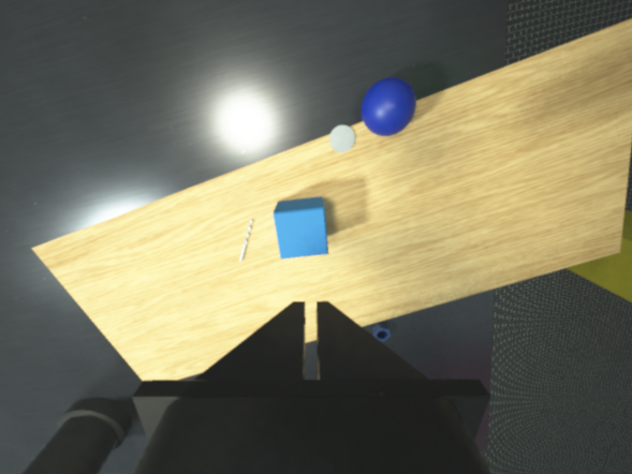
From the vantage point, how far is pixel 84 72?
0.221 meters

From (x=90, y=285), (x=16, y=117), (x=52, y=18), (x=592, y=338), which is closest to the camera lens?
(x=52, y=18)

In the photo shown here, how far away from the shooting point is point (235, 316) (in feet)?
1.033

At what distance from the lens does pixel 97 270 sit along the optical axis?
28.7cm

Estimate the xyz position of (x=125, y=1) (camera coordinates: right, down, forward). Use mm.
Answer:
(-148, -182, 205)

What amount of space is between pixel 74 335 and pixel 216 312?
18.3cm

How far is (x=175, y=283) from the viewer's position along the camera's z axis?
296mm

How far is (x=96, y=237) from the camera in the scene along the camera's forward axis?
0.273m

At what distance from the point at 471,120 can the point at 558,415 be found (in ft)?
7.990

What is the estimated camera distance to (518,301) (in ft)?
4.572

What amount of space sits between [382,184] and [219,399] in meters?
0.237

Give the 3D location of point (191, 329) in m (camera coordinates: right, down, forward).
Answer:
(-0.154, 0.115, 0.320)

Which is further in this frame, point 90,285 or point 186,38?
point 90,285

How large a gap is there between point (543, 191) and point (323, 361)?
308mm

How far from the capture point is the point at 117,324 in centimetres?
31.3

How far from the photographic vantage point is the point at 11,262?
0.919ft

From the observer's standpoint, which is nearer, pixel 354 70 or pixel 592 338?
pixel 354 70

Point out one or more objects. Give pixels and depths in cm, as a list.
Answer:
- nut (380, 328): 31.6 cm
- coin (341, 138): 24.4 cm
- cube (300, 227): 22.9 cm
- ball (388, 106): 20.0 cm
